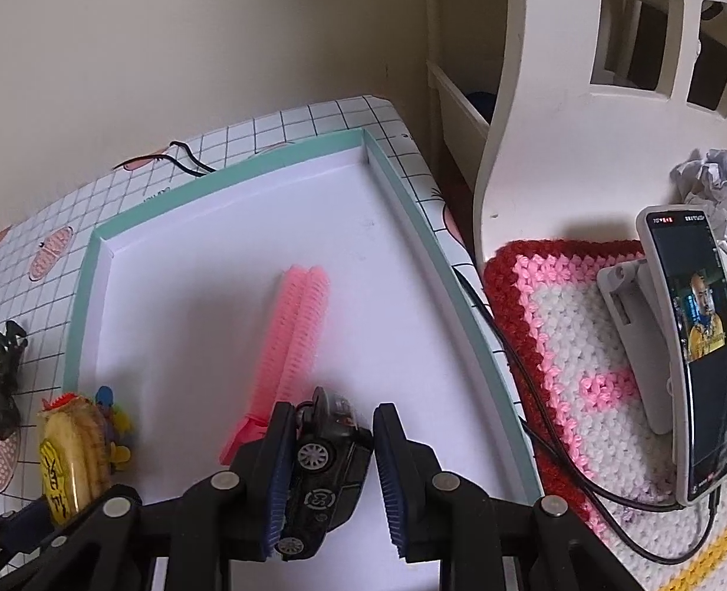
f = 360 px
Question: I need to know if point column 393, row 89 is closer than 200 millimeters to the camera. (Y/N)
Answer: N

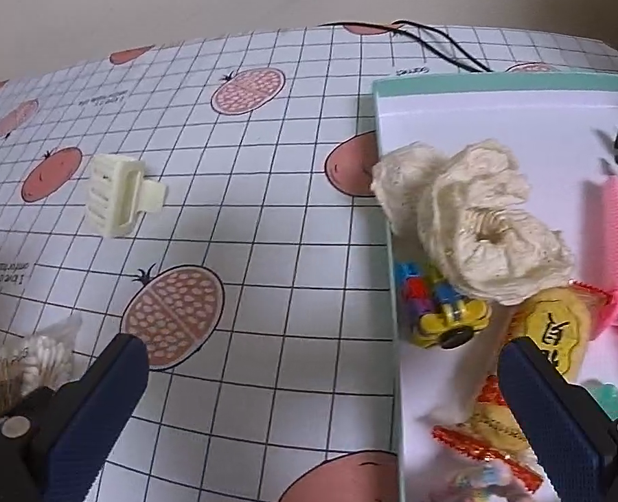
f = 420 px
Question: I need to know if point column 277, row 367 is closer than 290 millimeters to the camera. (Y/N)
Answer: Y

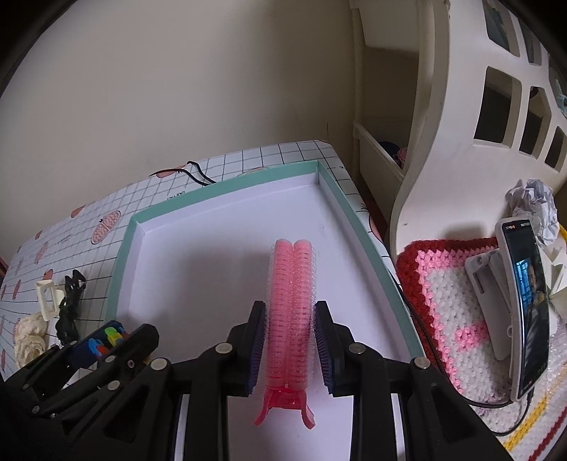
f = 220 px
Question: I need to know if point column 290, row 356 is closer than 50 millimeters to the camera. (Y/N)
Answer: N

